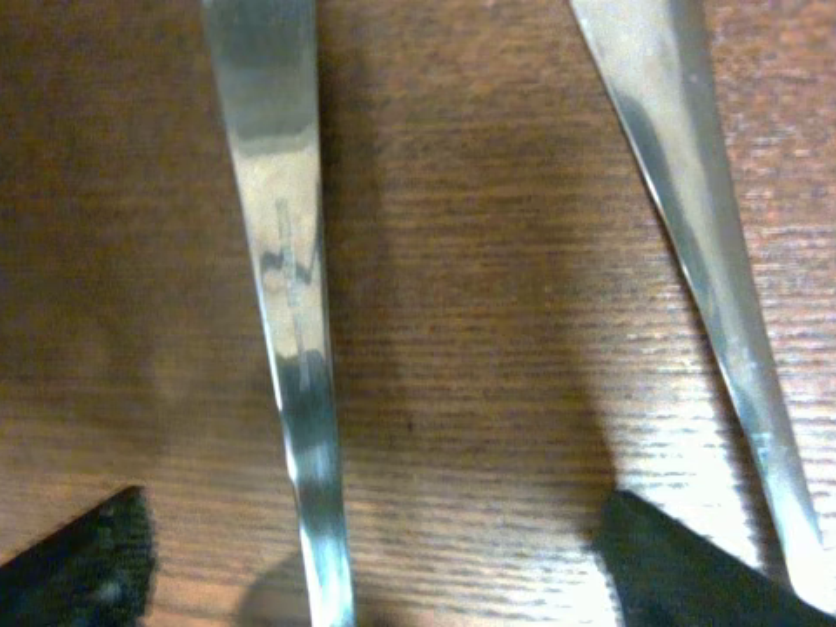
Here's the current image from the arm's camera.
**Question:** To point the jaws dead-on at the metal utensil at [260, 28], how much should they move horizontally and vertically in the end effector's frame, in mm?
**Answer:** Shift 19 mm to the left and 75 mm up.

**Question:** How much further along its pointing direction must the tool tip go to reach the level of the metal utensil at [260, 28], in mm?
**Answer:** 32 mm from the fingertips.

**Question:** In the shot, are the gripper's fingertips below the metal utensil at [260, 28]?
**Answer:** Yes.

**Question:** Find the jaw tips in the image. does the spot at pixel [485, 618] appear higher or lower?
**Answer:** The spot at pixel [485, 618] is lower in the image.

